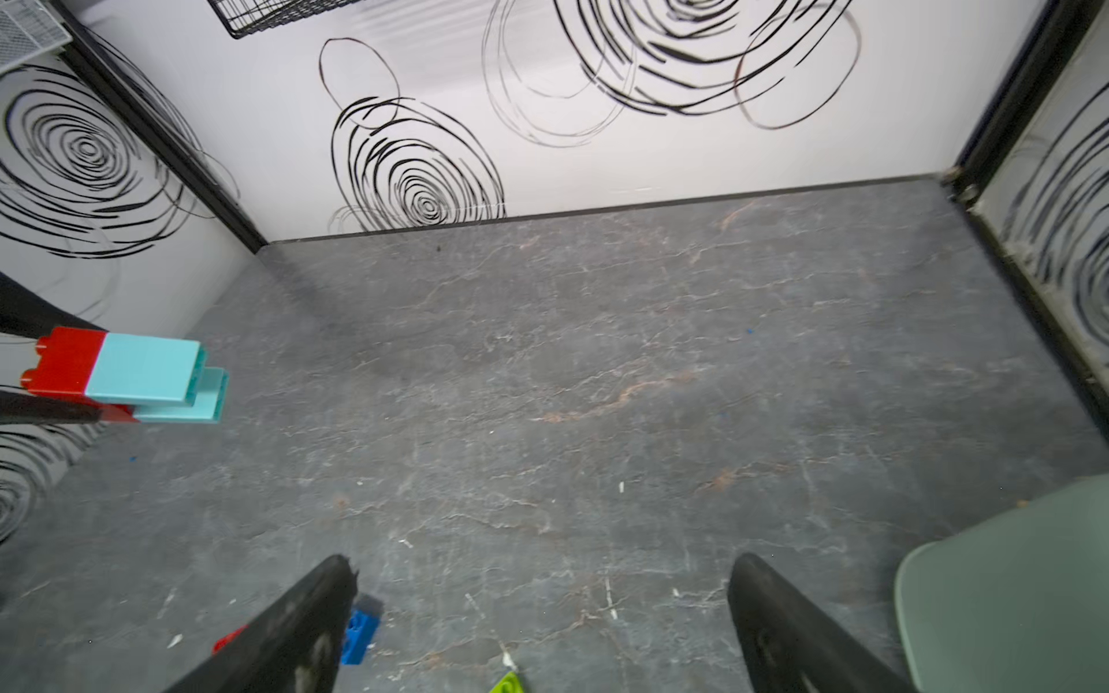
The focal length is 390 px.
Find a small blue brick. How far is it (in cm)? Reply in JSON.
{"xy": [148, 369], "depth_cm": 20.0}
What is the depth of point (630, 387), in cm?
40.1
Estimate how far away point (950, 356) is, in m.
0.338
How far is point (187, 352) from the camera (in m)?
0.209
